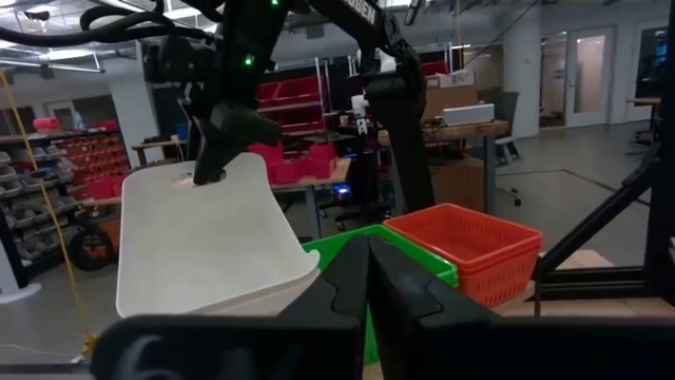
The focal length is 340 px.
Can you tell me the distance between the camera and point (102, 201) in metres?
2.33

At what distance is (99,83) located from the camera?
15.654 feet

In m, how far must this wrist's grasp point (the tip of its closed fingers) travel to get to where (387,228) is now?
0.32

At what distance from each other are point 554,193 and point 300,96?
2.80 meters

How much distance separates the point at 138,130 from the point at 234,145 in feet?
17.62

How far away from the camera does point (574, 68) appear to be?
5.00 meters

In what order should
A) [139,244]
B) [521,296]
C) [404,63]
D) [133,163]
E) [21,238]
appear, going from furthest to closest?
[133,163] → [21,238] → [404,63] → [521,296] → [139,244]

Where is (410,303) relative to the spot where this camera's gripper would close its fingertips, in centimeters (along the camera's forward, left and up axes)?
(-4.5, -0.3, -0.2)

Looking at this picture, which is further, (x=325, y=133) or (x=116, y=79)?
(x=116, y=79)

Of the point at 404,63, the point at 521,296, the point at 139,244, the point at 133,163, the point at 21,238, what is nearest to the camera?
the point at 139,244

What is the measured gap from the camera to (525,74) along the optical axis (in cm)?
492.7

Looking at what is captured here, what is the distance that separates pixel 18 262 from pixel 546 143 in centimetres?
664.4

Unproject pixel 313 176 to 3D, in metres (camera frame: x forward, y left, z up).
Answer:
(2.180, 0.166, 0.103)

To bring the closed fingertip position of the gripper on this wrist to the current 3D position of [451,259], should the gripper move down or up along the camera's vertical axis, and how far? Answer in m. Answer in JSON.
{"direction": "down", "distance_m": 0.044}

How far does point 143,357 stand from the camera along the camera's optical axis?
0.110 feet

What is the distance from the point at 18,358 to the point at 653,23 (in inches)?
304.78

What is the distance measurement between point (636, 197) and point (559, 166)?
458.1cm

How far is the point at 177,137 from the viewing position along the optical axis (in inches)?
171.86

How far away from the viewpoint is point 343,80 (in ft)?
11.70

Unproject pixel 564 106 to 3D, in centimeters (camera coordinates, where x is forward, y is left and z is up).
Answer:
(511.1, -339.7, 131.2)

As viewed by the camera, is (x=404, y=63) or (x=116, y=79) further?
(x=116, y=79)

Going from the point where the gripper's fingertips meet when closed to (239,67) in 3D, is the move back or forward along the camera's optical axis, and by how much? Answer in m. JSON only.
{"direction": "forward", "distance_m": 0.206}

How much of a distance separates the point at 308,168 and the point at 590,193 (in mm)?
2930

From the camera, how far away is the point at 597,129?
17.607ft

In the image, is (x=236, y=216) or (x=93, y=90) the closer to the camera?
(x=236, y=216)

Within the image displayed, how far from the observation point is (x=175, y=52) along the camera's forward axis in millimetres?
279

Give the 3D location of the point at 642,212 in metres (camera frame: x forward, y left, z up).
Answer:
(2.767, -2.482, -0.161)
